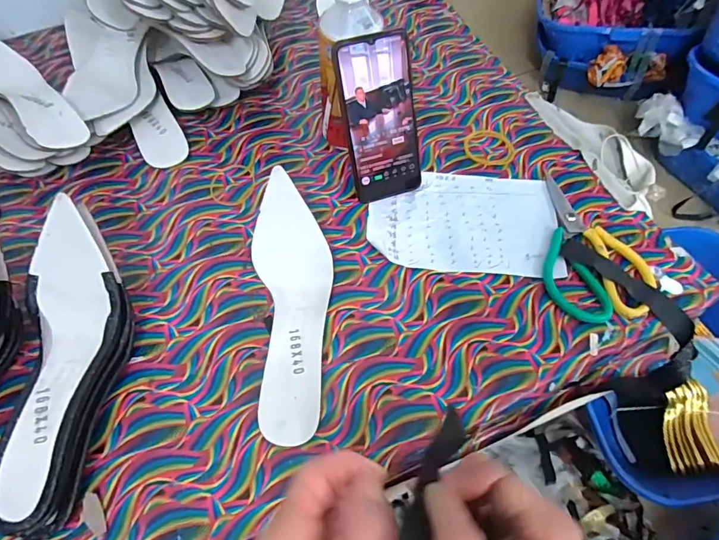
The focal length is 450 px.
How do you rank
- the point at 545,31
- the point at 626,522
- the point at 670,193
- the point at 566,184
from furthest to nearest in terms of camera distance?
the point at 545,31 > the point at 670,193 > the point at 626,522 > the point at 566,184

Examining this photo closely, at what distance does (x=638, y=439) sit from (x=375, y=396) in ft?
2.88

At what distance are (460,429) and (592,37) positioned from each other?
1.58 metres

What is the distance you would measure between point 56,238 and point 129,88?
258 mm

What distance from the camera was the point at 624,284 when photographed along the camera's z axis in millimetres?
453

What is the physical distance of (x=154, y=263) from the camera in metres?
0.47

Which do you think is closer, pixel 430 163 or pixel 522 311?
pixel 522 311

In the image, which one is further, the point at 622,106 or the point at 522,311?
the point at 622,106

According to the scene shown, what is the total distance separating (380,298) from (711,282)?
1.109 ft

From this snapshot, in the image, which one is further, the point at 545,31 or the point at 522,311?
the point at 545,31

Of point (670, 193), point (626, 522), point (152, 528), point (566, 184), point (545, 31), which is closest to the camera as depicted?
point (152, 528)

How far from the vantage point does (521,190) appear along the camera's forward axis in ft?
1.71

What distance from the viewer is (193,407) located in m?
0.40

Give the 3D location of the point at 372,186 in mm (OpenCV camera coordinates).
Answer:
(15, -92, 500)

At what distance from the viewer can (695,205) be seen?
4.542 ft

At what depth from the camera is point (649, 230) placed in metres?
0.50

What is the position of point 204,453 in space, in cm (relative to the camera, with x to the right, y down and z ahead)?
(-12.9, 15.3, 37.7)

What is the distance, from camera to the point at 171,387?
40.5 centimetres

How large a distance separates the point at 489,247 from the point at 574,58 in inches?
55.87

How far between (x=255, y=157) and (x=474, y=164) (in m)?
0.27

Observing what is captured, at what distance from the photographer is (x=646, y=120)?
4.472ft

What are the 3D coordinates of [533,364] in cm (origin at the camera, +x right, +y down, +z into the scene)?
(15.9, 8.6, 41.5)

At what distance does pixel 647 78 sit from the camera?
152.8 centimetres
